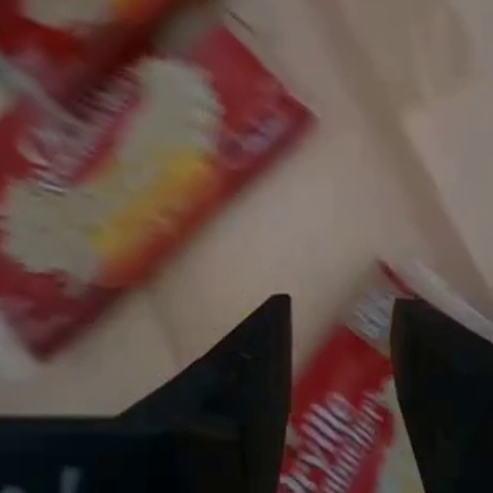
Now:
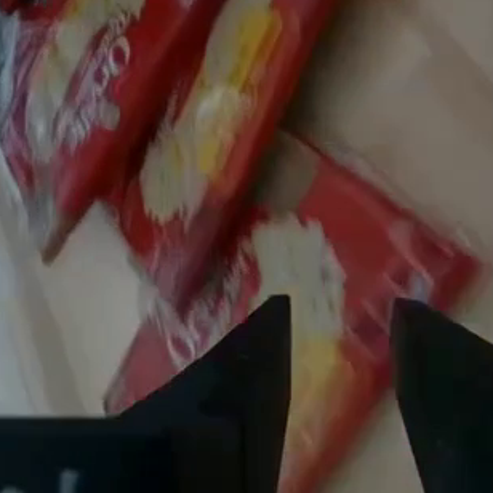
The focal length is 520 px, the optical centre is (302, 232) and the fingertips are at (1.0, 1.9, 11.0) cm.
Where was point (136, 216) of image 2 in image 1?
[5, 17]
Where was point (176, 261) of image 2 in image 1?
[63, 64]
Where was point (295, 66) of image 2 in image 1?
out of view
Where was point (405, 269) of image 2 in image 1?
[267, 113]
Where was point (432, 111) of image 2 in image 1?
[305, 15]
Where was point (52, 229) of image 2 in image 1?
out of view
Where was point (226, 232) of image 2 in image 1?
[119, 54]
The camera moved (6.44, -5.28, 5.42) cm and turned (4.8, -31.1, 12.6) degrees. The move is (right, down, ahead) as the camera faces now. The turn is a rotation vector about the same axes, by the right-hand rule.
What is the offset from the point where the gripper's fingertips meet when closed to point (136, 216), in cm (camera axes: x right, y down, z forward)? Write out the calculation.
Same point in image 1: (5, 17)
Lens distortion: small
Corrected for the turn = (5, 17) rotated by (-4.8, 31.1, -12.6) degrees = (288, 123)
Parallax in x = 288 − 136 = 152 px
Pixels from centre = 288 − 302 = -14 px
Depth = (focal length × move right − pixels from centre × move ahead) ÷ parallax = (520 × 6.44 − (-14) × 5.42) ÷ 152 = (3348.8 − (-75.88)) ÷ 152 = 3424.68 ÷ 152 = 22.5 cm
Right of the camera = (x − centre x) × depth ÷ focal length = (136 − 302) × 22.5 ÷ 520 = -7.2 cm
Down from the camera = (y − centre y) × depth ÷ focal length = (216 − 232) × 22.5 ÷ 520 = -0.7 cm
From the fingertips = (right, down, depth) − fingertips = (-7.2, -0.7, 22.5) − (1.0, 1.9, 11.0) = (-8.2, -2.6, 11.5) cm
If I closed now, would that point be between the fingertips? no
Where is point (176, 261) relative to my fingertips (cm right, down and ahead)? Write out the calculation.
Same point in image 1: (63, 64)
Lens distortion: small
Corrected for the turn = (63, 64) rotated by (-4.8, 31.1, -12.6) degrees = (338, 145)
Parallax in x = 338 − 176 = 162 px
Pixels from centre = 338 − 302 = 36 px
Depth = (focal length × move right − pixels from centre × move ahead) ÷ parallax = (520 × 6.44 − 36 × 5.42) ÷ 162 = (3348.8 − 195.12) ÷ 162 = 3153.68 ÷ 162 = 19.5 cm
Right of the camera = (x − centre x) × depth ÷ focal length = (176 − 302) × 19.5 ÷ 520 = -4.7 cm
Down from the camera = (y − centre y) × depth ÷ focal length = (261 − 232) × 19.5 ÷ 520 = 1.1 cm
From the fingertips = (right, down, depth) − fingertips = (-4.7, 1.1, 19.5) − (1.0, 1.9, 11.0) = (-5.7, -0.8, 8.5) cm
If I closed now, would that point be between the fingertips? no
